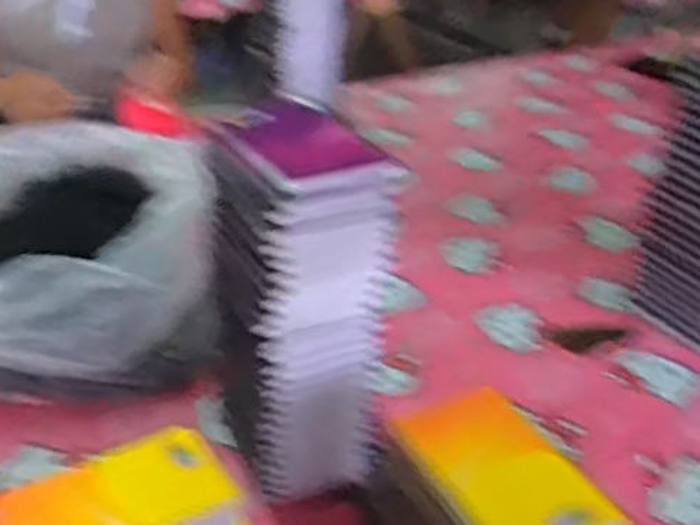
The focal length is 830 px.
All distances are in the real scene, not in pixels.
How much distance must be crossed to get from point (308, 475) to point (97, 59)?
0.97 metres

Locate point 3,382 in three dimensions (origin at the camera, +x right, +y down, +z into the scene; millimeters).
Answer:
(-318, 111, 743)

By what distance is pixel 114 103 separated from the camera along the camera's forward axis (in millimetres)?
1268

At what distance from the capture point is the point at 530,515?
20.20 inches

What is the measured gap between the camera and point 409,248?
107.0cm

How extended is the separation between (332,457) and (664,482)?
0.29 metres

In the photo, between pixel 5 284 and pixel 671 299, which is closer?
pixel 5 284

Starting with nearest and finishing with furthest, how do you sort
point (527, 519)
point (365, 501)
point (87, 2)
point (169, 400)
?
point (527, 519) → point (365, 501) → point (169, 400) → point (87, 2)

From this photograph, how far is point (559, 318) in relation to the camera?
998 mm

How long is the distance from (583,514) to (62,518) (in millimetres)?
305

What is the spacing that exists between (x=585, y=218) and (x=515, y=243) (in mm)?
104

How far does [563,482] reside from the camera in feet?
1.66

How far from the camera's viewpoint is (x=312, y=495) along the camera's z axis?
0.66m

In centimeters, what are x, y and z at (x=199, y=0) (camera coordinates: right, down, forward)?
(-45.9, -79.9, 253.8)

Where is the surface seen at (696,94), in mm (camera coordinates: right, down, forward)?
(359, -174, 891)

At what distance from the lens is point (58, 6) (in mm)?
1354

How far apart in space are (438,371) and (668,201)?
1.016ft

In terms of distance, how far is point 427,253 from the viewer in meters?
1.06

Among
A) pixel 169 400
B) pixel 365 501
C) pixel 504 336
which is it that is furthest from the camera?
pixel 504 336

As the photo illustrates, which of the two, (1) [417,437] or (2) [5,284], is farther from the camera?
(2) [5,284]

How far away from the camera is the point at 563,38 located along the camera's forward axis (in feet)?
8.33

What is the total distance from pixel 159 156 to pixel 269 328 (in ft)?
1.35

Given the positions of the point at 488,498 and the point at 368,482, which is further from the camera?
the point at 368,482
